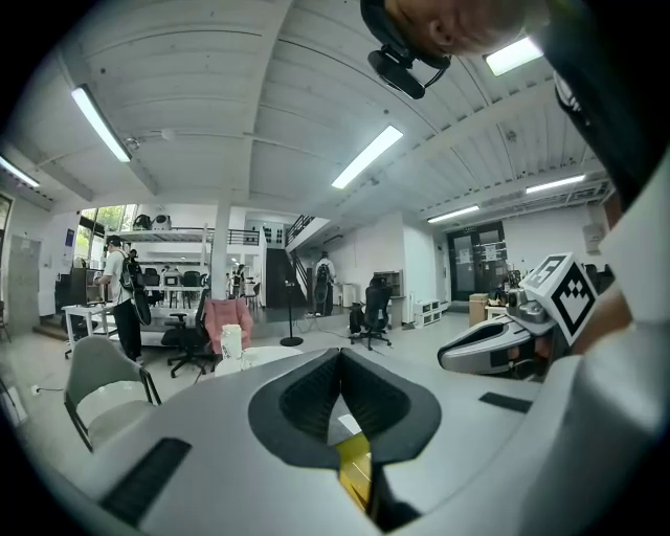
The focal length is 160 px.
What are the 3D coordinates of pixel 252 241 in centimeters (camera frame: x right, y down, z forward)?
(-444.3, -147.4, 755.0)

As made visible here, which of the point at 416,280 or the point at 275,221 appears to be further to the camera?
the point at 275,221

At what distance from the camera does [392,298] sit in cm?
348.5

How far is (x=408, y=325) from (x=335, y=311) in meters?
1.822

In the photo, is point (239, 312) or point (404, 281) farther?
point (404, 281)

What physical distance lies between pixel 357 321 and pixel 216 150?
3.499m

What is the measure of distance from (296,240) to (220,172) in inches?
142.24

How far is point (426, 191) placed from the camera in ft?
9.213

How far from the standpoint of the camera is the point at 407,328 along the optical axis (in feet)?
10.939

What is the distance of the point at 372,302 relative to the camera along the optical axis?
247.0cm

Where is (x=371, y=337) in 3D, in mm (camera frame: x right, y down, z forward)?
(566, 1191, 2620)

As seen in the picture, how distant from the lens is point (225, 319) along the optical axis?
1957 millimetres

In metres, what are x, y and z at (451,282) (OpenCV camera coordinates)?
(3.819, 0.421, 4.698)

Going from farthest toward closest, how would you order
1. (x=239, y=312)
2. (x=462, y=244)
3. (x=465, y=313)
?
1. (x=462, y=244)
2. (x=465, y=313)
3. (x=239, y=312)

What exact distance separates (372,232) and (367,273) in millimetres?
1164

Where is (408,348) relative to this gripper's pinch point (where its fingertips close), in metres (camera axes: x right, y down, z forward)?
(1.162, 1.260, 2.259)

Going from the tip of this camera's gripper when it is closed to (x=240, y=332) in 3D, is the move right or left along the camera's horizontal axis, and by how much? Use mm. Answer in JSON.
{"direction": "left", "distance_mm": 559}

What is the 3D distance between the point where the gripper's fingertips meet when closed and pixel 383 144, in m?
1.882

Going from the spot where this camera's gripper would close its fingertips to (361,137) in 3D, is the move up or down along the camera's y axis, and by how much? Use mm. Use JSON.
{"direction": "up", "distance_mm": 1736}

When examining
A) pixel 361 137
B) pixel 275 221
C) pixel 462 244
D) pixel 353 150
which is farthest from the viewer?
pixel 275 221

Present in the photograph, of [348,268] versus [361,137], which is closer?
[361,137]

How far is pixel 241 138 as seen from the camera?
1478 millimetres

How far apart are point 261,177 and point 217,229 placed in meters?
1.224

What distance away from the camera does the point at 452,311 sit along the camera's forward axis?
166.89 inches

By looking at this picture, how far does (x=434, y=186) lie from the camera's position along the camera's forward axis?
2.642 metres

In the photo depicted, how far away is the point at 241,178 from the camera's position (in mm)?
2280

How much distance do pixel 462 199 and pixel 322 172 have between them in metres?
3.067
